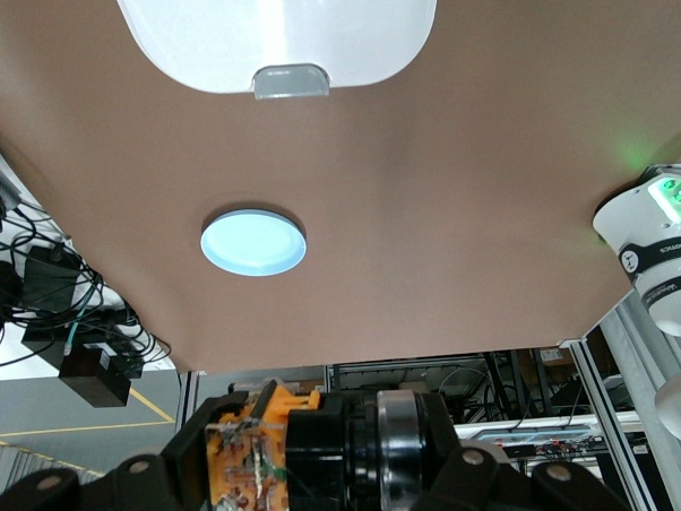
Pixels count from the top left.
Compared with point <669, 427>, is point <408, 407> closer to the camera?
Yes.
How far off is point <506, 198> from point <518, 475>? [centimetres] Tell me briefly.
The 3D distance between point <518, 475> and point <506, 198> comes to 71.1 cm.
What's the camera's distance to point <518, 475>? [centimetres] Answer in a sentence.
As far as I can tell, point <518, 475> is 11.1 cm from the camera.
